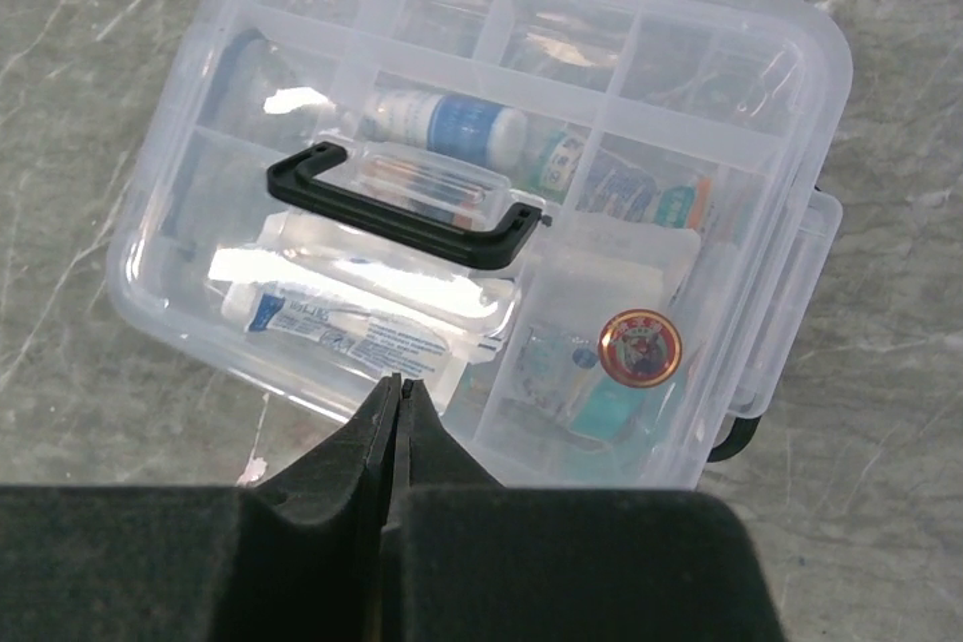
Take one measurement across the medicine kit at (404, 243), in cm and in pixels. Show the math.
Actual span ~ 24.7 cm
Opposite edges: (111, 243), (829, 243)
Span in the image = 829 - 111 = 718 px
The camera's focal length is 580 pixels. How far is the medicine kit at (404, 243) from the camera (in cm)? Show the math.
Distance from the camera = focal length * actual span / span in the image = 580 * 24.7 / 718 = 20.0 cm
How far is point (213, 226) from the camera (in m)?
0.218
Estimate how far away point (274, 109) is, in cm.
20.7
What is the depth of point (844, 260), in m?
0.272
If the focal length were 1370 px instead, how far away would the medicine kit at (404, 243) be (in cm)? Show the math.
Distance from the camera = focal length * actual span / span in the image = 1370 * 24.7 / 718 = 47.1 cm
